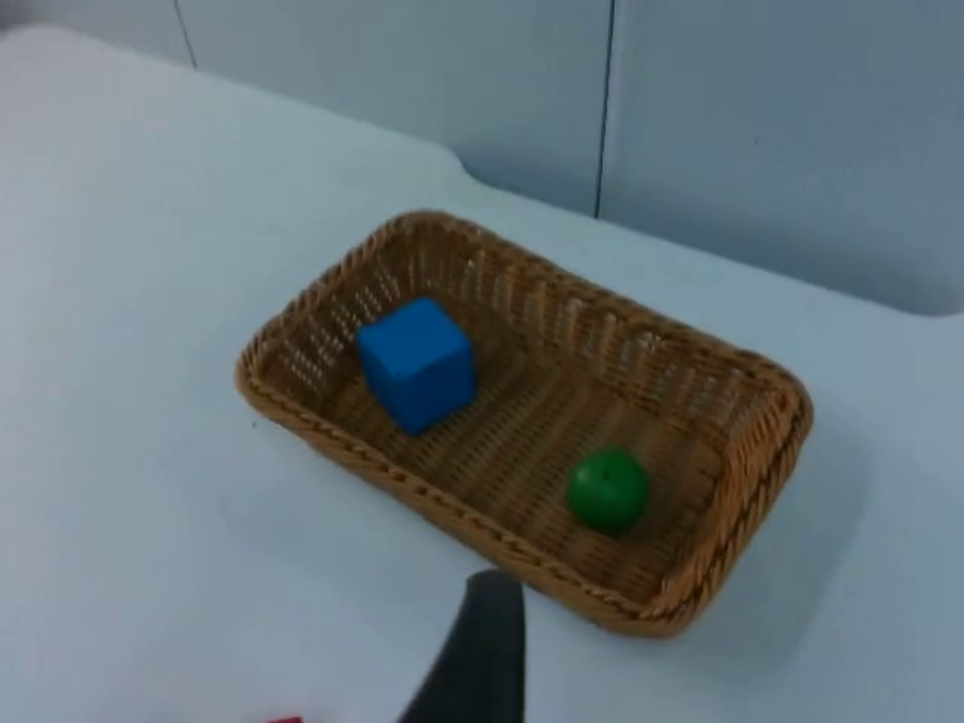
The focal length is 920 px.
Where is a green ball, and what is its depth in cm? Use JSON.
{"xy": [607, 482], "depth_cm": 48.5}
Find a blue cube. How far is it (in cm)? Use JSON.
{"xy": [416, 353], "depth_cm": 52.8}
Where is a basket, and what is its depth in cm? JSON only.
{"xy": [583, 369], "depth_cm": 58.4}
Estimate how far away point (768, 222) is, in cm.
67.6
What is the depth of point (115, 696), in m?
0.472
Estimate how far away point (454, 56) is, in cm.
70.5
